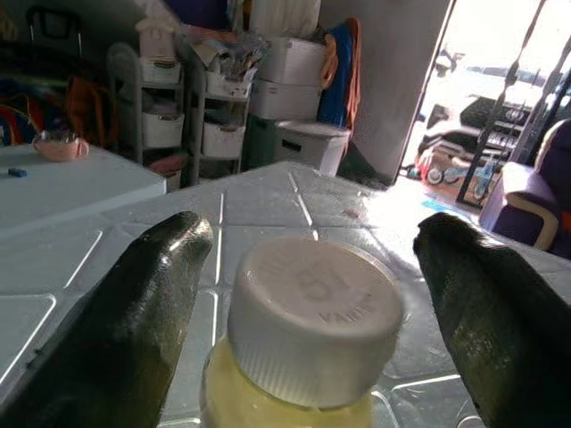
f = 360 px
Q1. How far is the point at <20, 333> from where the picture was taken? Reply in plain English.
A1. The point at <20, 333> is at a depth of 0.219 metres.

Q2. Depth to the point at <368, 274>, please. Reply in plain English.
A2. Measured from the camera, the point at <368, 274> is 0.085 metres away.

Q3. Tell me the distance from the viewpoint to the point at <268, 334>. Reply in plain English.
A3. By my estimate, the point at <268, 334> is 0.070 metres from the camera.

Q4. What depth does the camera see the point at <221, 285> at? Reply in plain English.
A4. Along the camera's viewing axis, the point at <221, 285> is 0.297 metres out.

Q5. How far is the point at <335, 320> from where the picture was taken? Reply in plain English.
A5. The depth of the point at <335, 320> is 0.069 metres.

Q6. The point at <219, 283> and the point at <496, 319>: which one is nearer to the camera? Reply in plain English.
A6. The point at <219, 283> and the point at <496, 319> differ in depth, and the closer of them is the point at <496, 319>.

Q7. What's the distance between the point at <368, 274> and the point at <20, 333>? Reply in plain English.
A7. Straight-line distance, the point at <368, 274> to the point at <20, 333>: 0.234 metres.

